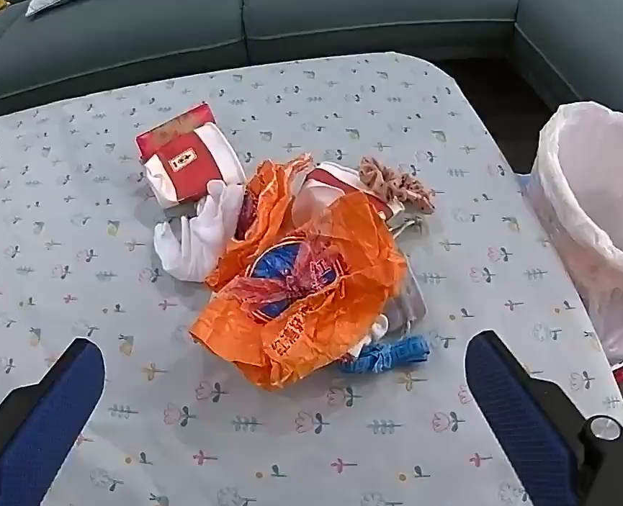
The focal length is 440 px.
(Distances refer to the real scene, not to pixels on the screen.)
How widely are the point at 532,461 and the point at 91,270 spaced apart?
397 mm

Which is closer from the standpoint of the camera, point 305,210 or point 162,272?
point 305,210

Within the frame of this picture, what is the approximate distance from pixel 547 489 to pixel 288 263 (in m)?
0.248

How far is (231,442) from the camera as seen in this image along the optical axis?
292 millimetres

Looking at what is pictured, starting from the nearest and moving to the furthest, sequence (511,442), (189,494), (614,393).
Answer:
1. (511,442)
2. (189,494)
3. (614,393)

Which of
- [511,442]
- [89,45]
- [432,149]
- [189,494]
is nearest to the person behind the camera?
[511,442]

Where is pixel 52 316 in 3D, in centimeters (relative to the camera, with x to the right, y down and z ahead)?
(-23.2, 6.3, 35.2)

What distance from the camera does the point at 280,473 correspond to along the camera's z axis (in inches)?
10.96

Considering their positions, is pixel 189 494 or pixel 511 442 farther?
pixel 189 494

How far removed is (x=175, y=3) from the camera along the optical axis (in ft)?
2.804

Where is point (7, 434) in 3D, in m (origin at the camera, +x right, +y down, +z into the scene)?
(-0.058, 0.037, 0.066)

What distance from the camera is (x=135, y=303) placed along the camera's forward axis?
361mm

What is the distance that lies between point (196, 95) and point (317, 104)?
6.40 inches

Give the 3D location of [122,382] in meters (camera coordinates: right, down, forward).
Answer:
(-0.146, 0.105, 0.317)

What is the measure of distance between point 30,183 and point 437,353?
0.481 metres

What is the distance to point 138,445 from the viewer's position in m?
0.288

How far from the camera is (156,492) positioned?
0.878 feet

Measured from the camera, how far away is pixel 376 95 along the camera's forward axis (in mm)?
519

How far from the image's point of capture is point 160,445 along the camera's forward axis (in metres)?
0.289

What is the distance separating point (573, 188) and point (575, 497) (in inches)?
22.88

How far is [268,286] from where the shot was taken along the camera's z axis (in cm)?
30.2

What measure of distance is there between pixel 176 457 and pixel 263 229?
0.581 feet
